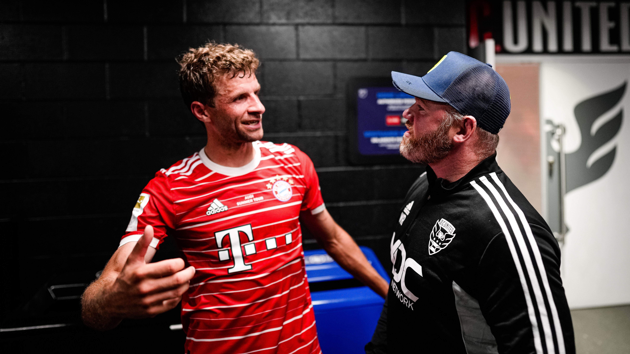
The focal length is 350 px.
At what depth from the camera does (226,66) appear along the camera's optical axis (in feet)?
3.94

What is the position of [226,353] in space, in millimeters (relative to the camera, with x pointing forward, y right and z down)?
(1113, -280, 561)

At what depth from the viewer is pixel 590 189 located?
2.82 meters

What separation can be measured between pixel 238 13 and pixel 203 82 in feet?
3.28

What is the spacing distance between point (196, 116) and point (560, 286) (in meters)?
1.18

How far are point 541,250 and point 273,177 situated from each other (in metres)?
0.82

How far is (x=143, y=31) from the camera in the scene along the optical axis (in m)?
1.95

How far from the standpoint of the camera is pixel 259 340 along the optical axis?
1127 mm

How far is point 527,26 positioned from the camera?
2.66 meters

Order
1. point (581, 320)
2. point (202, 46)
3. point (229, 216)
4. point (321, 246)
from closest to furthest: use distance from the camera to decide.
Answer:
point (229, 216)
point (321, 246)
point (202, 46)
point (581, 320)

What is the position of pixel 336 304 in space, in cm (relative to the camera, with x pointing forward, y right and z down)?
(149, 9, 54)

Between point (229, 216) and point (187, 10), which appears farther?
point (187, 10)

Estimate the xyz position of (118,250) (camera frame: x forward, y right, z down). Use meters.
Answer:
(1.01, -0.56, 0.21)

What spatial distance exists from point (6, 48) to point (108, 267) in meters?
1.66

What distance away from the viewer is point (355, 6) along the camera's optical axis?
210 centimetres

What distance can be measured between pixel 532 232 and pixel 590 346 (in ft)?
7.71

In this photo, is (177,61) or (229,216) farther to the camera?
(177,61)

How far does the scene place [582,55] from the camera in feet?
9.00

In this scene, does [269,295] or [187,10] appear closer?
[269,295]

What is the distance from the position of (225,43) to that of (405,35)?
3.56ft

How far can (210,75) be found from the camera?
1202 mm

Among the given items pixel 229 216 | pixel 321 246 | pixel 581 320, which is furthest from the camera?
pixel 581 320

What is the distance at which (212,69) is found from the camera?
3.94 feet
